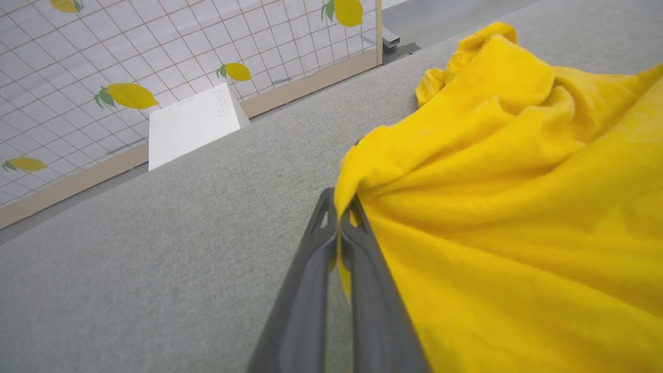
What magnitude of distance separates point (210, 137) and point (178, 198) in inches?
15.46

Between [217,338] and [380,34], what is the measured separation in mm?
819

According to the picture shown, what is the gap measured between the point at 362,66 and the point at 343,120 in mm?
659

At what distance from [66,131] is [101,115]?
0.306 feet

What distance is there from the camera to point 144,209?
0.209m

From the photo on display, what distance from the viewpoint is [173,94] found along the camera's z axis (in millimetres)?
634

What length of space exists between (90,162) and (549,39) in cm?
98.3

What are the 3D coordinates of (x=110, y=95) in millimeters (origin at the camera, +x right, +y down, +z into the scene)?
(-512, -193, 574)

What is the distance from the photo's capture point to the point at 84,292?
0.562ft

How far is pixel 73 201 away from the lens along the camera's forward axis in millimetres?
708

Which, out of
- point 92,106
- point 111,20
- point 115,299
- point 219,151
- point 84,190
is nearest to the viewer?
point 115,299

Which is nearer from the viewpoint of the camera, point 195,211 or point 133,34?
point 195,211

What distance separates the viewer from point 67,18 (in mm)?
443

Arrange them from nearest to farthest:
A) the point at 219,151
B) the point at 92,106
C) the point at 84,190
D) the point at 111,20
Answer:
the point at 219,151, the point at 111,20, the point at 92,106, the point at 84,190

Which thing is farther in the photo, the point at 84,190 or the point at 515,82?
the point at 84,190

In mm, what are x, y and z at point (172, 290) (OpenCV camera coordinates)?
(-101, 73, 160)

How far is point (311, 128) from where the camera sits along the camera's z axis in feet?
0.745

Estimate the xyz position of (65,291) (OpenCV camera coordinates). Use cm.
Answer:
(-19.4, 8.4, 17.5)

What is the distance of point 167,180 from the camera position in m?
0.226

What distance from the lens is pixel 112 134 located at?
0.641 metres

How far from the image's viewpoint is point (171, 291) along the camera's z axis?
0.159 metres

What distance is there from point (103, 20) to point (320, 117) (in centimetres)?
55.5

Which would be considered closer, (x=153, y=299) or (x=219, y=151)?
(x=153, y=299)
